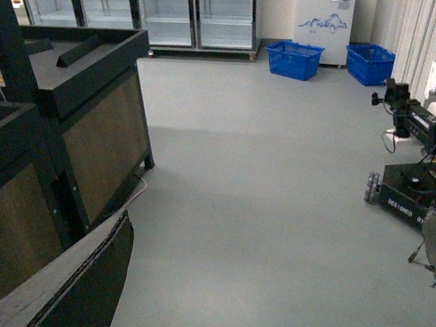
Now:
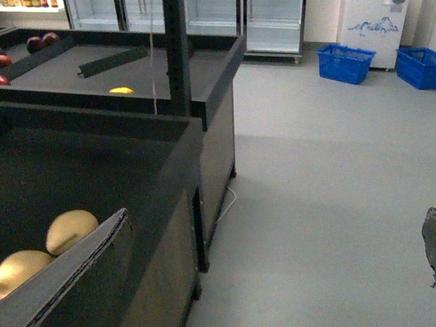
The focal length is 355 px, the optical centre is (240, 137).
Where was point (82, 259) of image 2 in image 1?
on the gripper
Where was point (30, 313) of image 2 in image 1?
on the gripper
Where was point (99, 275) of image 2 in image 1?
on the gripper
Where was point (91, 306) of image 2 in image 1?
on the gripper
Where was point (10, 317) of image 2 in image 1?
on the gripper
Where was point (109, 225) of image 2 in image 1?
on the gripper
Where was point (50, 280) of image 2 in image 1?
on the gripper
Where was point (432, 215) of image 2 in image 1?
on the gripper
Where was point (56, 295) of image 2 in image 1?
on the gripper
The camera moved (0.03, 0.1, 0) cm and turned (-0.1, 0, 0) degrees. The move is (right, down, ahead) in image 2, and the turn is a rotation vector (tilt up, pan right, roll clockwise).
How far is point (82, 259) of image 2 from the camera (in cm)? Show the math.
Same point in image 1: it moves with the camera, so can't triangulate
Depth ≈ 7.7 cm
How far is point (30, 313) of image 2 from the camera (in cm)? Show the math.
Same point in image 1: it moves with the camera, so can't triangulate
Depth ≈ 6.3 cm
